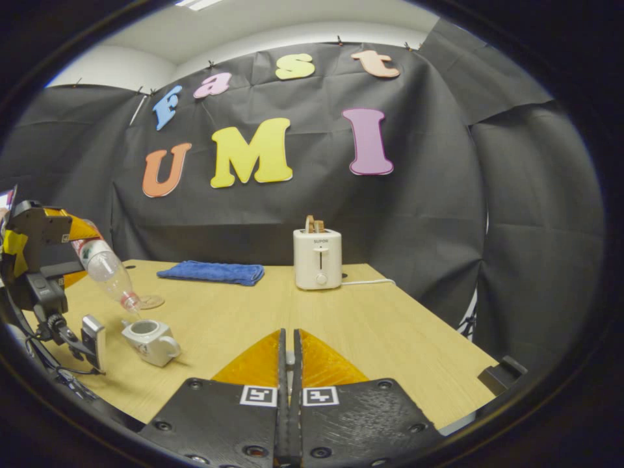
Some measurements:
For my depth test, please say which of point x=188, y=132 and point x=456, y=282 is the farther object.
A. point x=456, y=282
B. point x=188, y=132
B.
For my depth test, please say which of point x=154, y=255 and point x=411, y=198 is the farther object.
A. point x=154, y=255
B. point x=411, y=198
A.
For my depth test, please say which of point x=181, y=264 and point x=413, y=317 is the farther object.
A. point x=181, y=264
B. point x=413, y=317
A.
What distance is point x=136, y=281 from the camera at?
A. 48.4 cm
B. 99.3 cm
A.
Using depth, how far is point x=411, y=198 from point x=413, y=317?
A. 48.0 cm
B. 88.8 cm
A.
